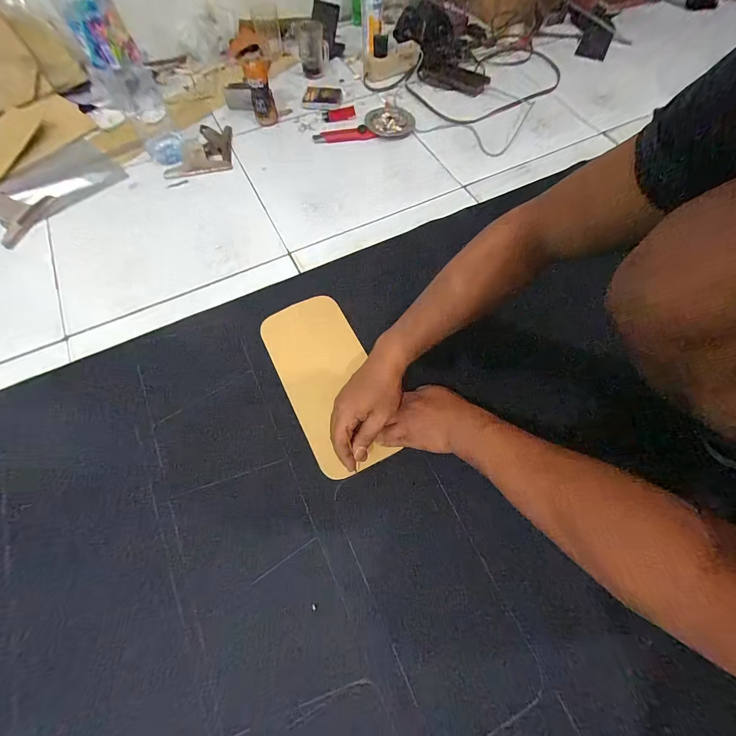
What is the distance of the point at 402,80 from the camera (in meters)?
0.817

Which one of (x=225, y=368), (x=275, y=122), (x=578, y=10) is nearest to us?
(x=225, y=368)

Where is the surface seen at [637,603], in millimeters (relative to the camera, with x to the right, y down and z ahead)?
(169, 148, 200)

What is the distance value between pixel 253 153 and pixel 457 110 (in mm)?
500

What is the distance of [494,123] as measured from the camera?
29.84 inches

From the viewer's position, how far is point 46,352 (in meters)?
0.521

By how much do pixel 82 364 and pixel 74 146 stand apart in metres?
0.598

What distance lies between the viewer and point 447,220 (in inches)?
24.79

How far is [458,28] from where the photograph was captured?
875mm

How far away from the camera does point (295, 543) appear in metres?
0.417

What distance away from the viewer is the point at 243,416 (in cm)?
49.2

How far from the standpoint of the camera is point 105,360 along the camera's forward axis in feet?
1.697

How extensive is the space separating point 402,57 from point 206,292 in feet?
2.605

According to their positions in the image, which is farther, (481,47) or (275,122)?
(481,47)

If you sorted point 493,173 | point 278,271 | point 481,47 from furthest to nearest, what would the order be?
point 481,47 → point 493,173 → point 278,271

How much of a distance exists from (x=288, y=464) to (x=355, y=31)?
3.847 ft

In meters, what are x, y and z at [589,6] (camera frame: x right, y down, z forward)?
(0.682, -1.116, 0.982)

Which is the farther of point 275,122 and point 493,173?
point 275,122

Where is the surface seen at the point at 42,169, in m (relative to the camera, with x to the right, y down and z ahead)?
(-0.723, -0.441, 0.707)

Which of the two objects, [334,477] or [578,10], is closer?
[334,477]

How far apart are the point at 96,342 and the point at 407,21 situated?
1.043 meters

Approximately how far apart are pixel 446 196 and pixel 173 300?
0.574 meters

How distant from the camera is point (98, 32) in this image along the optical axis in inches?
20.59
